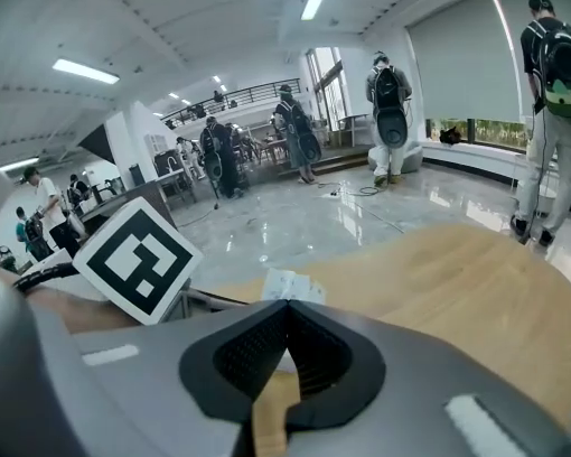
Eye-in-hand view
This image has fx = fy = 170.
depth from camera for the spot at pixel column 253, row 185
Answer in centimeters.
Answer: 339.5 centimeters.
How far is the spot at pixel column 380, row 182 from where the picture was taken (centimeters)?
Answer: 181.9 centimeters.
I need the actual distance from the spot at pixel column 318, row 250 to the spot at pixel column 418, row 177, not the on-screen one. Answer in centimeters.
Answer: 186.3 centimeters.
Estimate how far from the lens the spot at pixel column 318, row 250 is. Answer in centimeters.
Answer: 112.4 centimeters.
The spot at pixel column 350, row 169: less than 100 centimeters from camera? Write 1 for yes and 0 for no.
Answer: 0
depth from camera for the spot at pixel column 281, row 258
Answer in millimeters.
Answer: 1147 millimeters.
